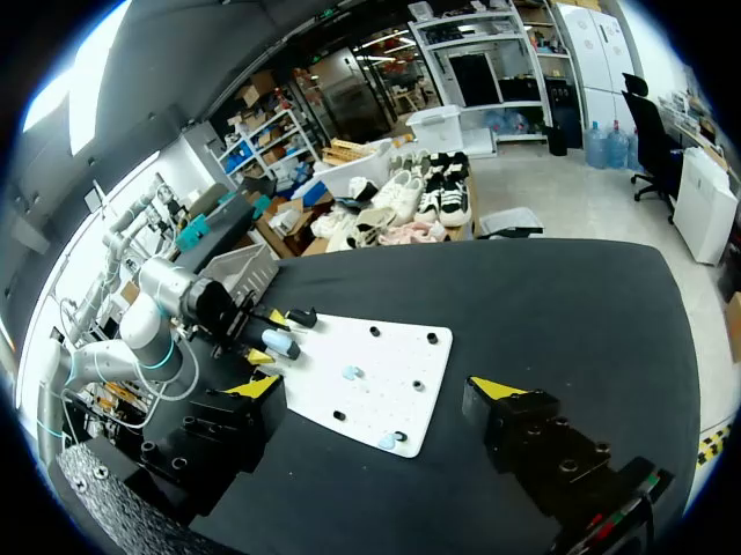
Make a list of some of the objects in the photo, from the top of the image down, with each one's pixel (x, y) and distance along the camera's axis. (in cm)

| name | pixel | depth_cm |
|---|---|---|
| white plastic bin | [438, 130] | 109.1 |
| white plastic bin | [374, 167] | 107.6 |
| white sneaker | [384, 198] | 95.6 |
| white sneaker | [405, 204] | 92.3 |
| black and white sneaker | [455, 209] | 78.3 |
| black and white sneaker | [428, 209] | 84.7 |
| white sneaker | [366, 230] | 84.5 |
| white plastic crate | [247, 280] | 49.9 |
| white pegboard | [376, 384] | 27.6 |

